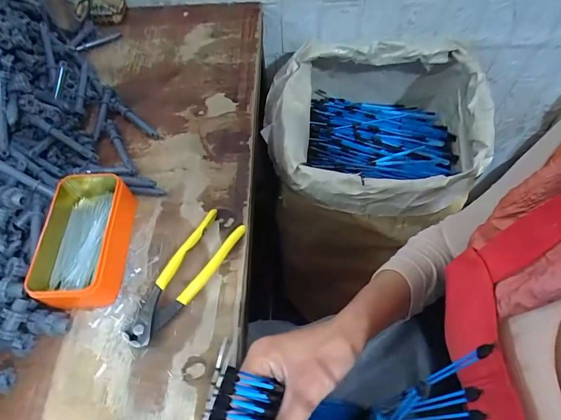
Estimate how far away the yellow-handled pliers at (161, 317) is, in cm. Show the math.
Edge pixels: (233, 213), (128, 343)
Physical span across the line of sight ~ 18.3 cm
Span in the image = sqrt((233 - 128)**2 + (343 - 213)**2) = 167 px
Focal length ~ 360 px
Distance from the camera = focal length * physical span / span in the image = 360 * 18.3 / 167 = 39.4 cm
